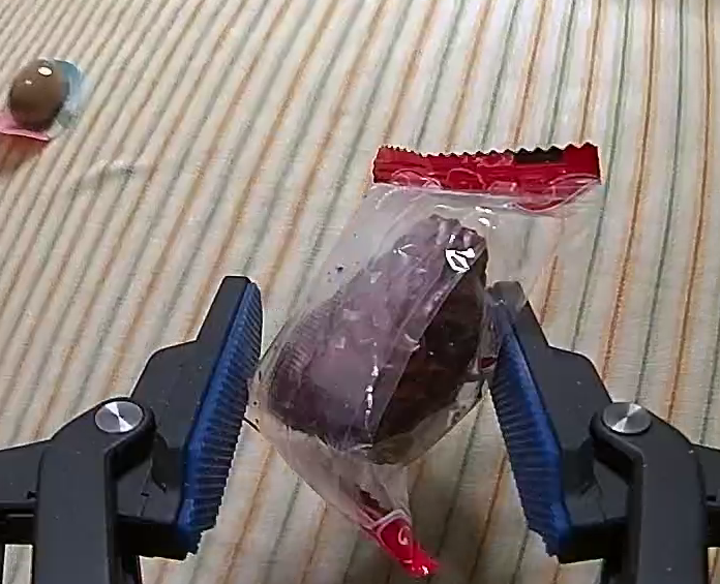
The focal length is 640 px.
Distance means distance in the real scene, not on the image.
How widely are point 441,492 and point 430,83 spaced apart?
0.392 feet

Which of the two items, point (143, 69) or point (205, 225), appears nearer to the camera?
point (205, 225)

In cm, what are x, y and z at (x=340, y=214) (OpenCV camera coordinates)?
(-0.5, -2.2, 17.9)

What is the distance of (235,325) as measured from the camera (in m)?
0.107

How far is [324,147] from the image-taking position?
0.619 ft

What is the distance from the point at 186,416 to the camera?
0.280 ft

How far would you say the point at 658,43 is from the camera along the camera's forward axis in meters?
0.170

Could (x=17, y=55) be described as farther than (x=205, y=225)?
Yes

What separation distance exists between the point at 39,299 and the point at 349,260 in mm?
131

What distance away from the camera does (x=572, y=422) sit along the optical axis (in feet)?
0.275

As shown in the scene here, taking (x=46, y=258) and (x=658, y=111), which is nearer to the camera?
(x=658, y=111)

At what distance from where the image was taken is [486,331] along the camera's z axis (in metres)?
0.100

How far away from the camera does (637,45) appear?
172 mm

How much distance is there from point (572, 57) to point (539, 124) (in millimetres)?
27

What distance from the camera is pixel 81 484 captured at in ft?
0.233

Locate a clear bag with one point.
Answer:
(392,351)

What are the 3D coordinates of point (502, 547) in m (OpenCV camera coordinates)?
(0.032, 0.061, 0.137)

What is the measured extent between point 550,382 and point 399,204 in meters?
0.045
